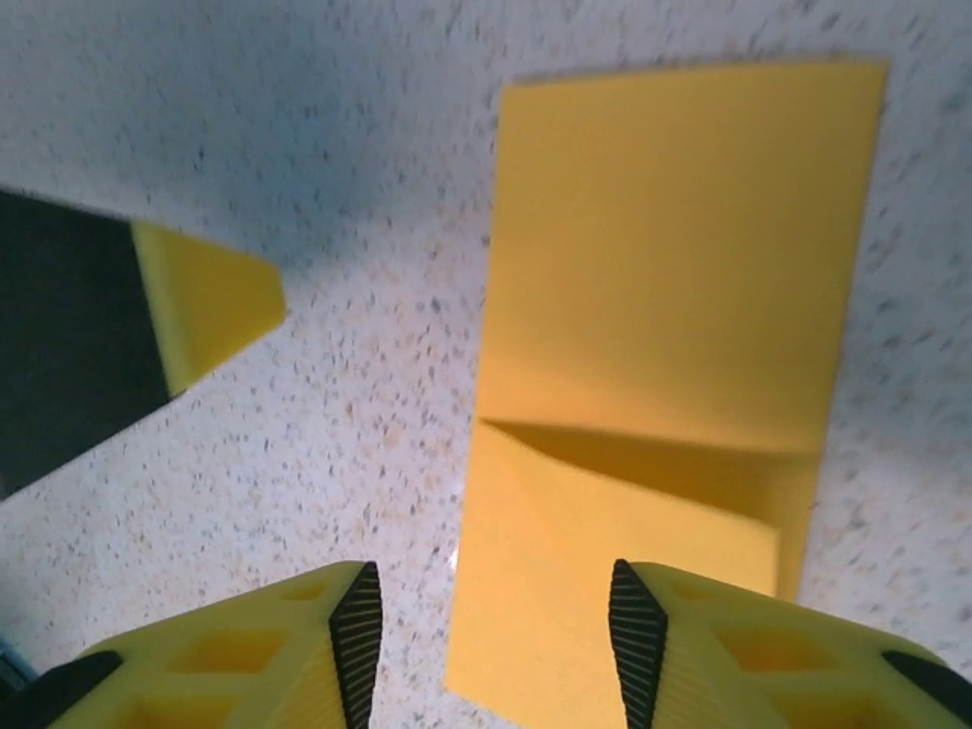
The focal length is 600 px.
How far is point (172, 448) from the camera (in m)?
0.266
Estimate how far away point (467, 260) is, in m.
0.185
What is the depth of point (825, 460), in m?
0.139
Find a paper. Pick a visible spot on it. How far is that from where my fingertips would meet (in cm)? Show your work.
Where the fingertips would meet: at (497, 591), depth ~ 9.3 cm
Paper: at (676, 216), depth ~ 15.3 cm
Forward = object depth - fingertip depth = 15.3 - 9.3 = 6.0 cm
Right of the fingertips ~ 4.7 cm
Down from the fingertips ~ -7.4 cm
Distance = sqrt(forward**2 + right**2 + down**2) = sqrt(6.0**2 + 4.7**2 + (-7.4)**2) = 10.6 cm
